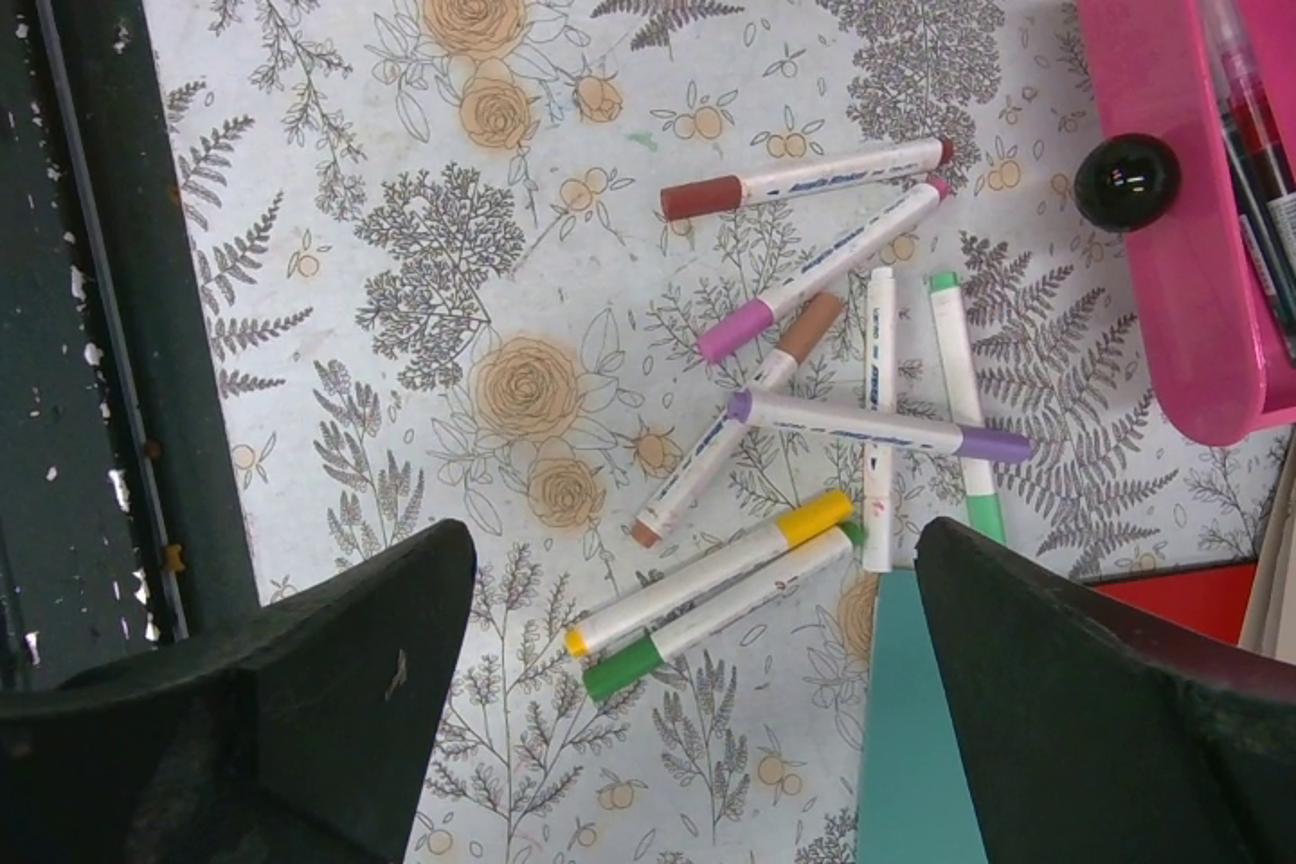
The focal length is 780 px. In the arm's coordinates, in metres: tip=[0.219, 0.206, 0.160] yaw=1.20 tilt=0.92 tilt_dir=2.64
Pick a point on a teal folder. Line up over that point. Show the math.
Teal folder: pixel (917, 818)
Where the gripper would land: (630, 501)
Error right in the picture ≈ 0.116 m
Error up in the picture ≈ -0.131 m
Picture right, in the arm's axes = (cos(yaw), sin(yaw)) = (cos(1.20), sin(1.20)) = (0.362, 0.932)
Picture up, in the arm's axes = (-sin(yaw), cos(yaw)) = (-0.932, 0.362)
Move = error right * picture right + error up * picture up = 0.116 * (0.362, 0.932) + (-0.131) * (-0.932, 0.362) = (0.164, 0.061) m
Target = tip + move = (0.219, 0.206) + (0.164, 0.061) = (0.383, 0.267) m
Length of the move = sqrt(0.164^2 + 0.061^2) = 0.175 m
Lined up before moving (within 0.02 m)? 0.175 >= 0.02, so no
